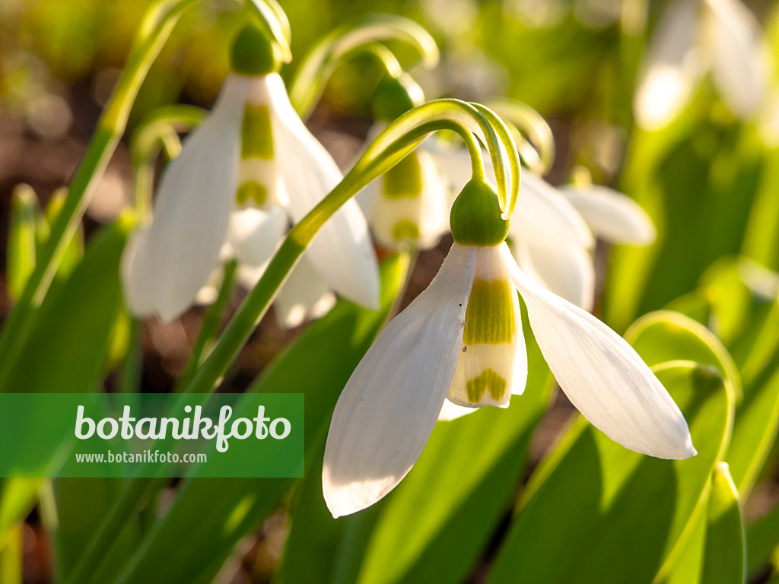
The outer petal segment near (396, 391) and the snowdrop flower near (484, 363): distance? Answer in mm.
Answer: 10 mm
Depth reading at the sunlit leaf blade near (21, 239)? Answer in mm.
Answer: 146 mm
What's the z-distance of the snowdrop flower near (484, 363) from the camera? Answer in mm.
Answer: 92 mm
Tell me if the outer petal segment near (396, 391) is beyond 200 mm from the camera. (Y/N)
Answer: N
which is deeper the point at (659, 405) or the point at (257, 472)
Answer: The point at (257, 472)
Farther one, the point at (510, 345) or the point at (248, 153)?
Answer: The point at (248, 153)
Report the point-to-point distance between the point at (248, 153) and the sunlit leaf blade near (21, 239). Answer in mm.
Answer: 49 mm
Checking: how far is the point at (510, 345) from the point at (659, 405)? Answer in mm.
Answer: 13 mm
